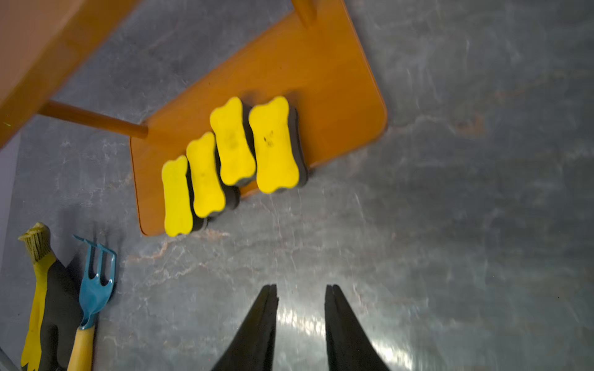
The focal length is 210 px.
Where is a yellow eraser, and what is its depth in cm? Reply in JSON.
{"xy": [234, 138], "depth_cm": 18.2}
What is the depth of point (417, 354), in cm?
14.4
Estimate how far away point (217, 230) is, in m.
0.22
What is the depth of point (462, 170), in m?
0.14
